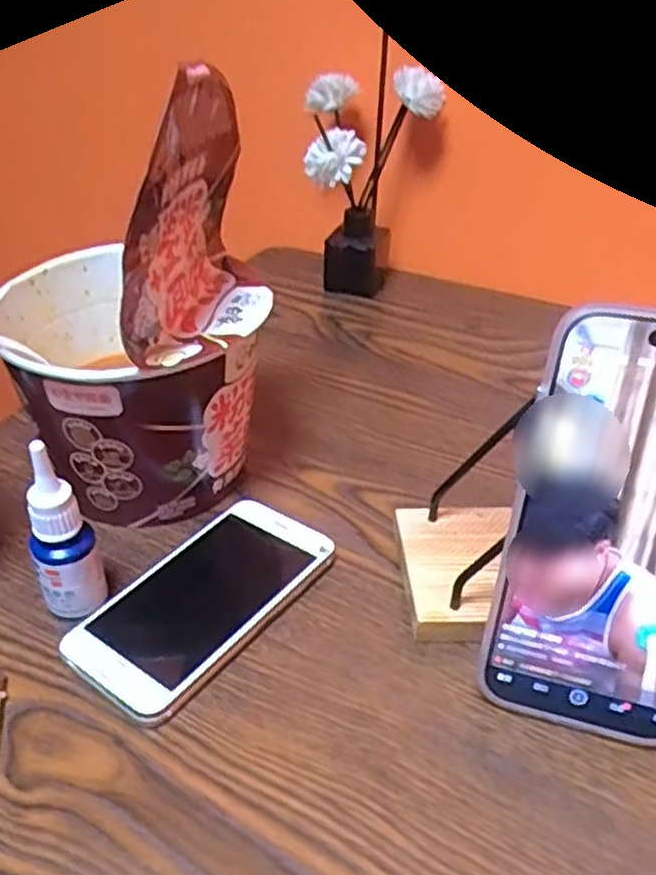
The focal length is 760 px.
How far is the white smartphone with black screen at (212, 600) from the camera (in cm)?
37.2
